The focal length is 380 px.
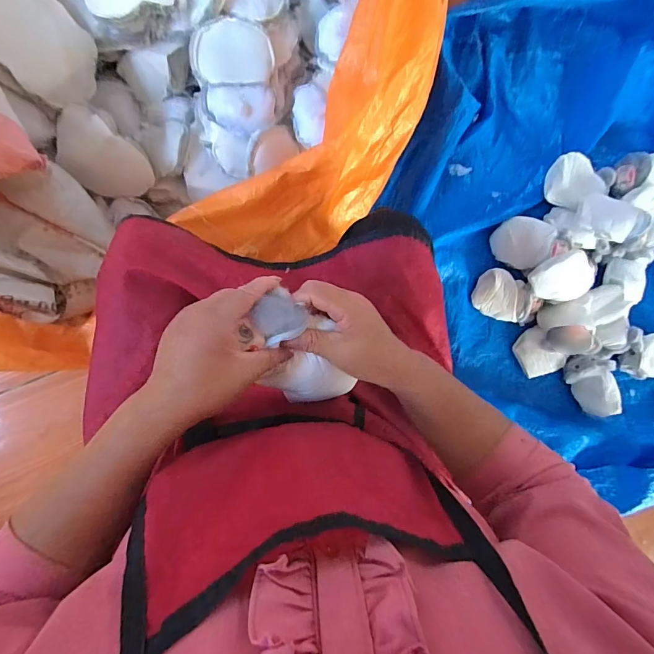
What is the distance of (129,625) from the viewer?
184mm

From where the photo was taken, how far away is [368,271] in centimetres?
48.1

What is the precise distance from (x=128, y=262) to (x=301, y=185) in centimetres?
30.9

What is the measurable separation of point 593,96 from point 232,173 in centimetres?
93.1

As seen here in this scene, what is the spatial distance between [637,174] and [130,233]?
1.14 meters

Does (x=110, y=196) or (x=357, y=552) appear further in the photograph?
(x=110, y=196)

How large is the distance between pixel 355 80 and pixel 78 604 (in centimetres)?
69.1

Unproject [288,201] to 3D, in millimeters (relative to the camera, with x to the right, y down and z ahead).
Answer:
(-66, -214, 643)

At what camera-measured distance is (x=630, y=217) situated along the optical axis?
878 millimetres

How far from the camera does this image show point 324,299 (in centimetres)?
34.0

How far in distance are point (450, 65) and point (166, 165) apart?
0.71 m

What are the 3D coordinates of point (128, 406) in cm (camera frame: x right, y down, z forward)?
(-16.1, 6.4, 29.9)

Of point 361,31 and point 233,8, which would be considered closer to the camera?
point 361,31

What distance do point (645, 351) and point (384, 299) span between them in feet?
2.86

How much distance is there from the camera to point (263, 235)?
2.216ft

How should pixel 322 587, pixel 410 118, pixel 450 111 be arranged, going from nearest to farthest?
1. pixel 322 587
2. pixel 410 118
3. pixel 450 111

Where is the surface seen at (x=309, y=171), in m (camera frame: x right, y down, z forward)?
(-0.030, -0.248, 0.606)

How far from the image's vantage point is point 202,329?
298 mm

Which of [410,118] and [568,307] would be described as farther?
[568,307]

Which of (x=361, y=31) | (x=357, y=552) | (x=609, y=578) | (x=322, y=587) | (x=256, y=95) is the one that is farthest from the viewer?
(x=256, y=95)

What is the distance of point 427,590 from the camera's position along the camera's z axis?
0.19 meters

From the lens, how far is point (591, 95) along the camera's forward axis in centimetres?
97.1

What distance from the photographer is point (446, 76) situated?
2.991 feet
